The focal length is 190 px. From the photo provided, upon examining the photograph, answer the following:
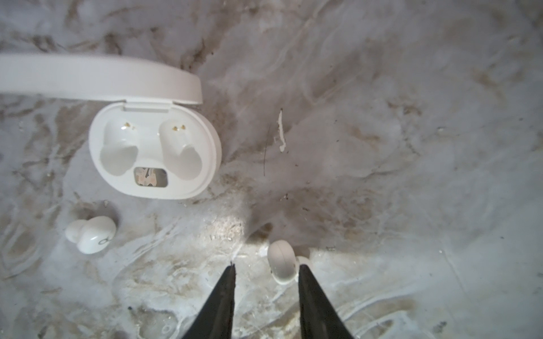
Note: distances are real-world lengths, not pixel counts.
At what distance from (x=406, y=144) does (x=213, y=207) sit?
0.340ft

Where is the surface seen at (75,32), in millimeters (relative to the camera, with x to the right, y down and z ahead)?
(-93, -61, 92)

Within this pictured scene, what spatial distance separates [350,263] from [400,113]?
7.9cm

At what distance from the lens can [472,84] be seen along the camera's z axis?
0.273ft

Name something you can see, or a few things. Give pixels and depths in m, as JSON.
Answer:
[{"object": "white oval plastic charging case", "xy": [210, 147], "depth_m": 0.081}, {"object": "marble tabletop", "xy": [411, 147], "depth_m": 0.091}, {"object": "tiny glossy white plastic earbud", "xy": [280, 261], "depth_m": 0.098}]

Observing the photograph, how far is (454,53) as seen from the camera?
0.266 feet

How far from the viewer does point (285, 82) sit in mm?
90

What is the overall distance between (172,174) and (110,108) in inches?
1.44

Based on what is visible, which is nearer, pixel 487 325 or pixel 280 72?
pixel 280 72

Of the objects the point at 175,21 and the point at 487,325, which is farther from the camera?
the point at 487,325

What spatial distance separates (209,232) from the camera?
0.368 feet

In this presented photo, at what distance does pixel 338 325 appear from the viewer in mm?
60

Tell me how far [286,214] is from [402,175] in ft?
0.201

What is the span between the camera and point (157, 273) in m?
0.123

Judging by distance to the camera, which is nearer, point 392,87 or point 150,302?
point 392,87

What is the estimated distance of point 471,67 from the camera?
0.082 metres

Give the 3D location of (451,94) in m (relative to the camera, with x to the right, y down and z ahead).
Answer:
(0.082, -0.031, 0.085)

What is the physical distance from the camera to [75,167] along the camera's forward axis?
0.359ft
